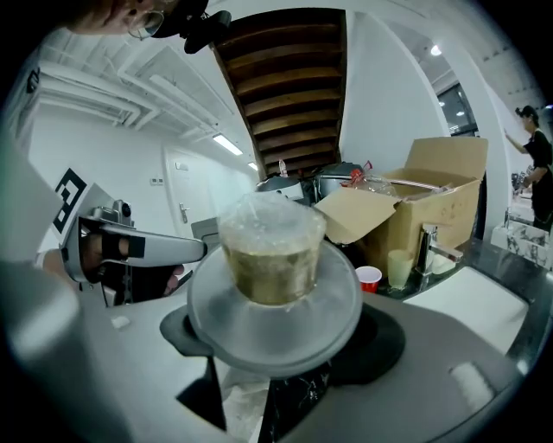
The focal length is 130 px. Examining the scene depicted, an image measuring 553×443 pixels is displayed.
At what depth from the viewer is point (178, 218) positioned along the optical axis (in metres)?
1.746

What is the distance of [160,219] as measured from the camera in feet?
4.704

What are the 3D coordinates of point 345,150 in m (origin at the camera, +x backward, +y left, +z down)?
(-1.880, -1.151, -1.175)

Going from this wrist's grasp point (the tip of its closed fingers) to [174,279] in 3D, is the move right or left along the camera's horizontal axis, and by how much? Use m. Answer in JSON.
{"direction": "left", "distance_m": 0.116}

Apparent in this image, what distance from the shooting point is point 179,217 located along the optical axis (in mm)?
1763

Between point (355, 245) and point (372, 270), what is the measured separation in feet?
1.795

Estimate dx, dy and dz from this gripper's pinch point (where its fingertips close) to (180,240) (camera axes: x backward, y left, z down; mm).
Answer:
(-2, 85, -34)

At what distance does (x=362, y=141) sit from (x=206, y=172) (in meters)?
2.898

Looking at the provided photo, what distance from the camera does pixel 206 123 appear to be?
1.713 m

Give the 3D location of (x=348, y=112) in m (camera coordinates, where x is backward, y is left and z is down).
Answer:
(-1.326, -0.972, -1.443)

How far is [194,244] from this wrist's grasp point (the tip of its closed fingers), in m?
0.082

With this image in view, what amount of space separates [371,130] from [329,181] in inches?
29.92

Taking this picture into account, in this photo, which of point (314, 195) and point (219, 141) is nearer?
point (314, 195)

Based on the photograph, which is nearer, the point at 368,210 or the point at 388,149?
the point at 368,210

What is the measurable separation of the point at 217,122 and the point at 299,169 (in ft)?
5.512

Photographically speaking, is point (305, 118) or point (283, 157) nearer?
point (305, 118)

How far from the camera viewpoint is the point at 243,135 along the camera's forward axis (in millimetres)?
2713

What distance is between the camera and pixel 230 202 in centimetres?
345.6

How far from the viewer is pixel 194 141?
207.7 centimetres

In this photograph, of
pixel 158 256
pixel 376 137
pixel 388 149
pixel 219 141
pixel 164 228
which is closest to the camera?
pixel 158 256

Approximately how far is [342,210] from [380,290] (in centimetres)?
31.4

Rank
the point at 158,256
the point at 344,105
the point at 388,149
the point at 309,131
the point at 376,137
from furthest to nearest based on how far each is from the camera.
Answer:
1. the point at 309,131
2. the point at 344,105
3. the point at 376,137
4. the point at 388,149
5. the point at 158,256

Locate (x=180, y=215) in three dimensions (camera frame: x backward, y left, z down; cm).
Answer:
(-178.4, 149.6, -7.7)

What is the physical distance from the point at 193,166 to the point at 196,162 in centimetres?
17.9

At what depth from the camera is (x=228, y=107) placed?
1.535 metres

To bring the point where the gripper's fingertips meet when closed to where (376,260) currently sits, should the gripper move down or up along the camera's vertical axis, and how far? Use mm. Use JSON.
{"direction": "down", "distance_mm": 134}

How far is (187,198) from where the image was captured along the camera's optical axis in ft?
6.551
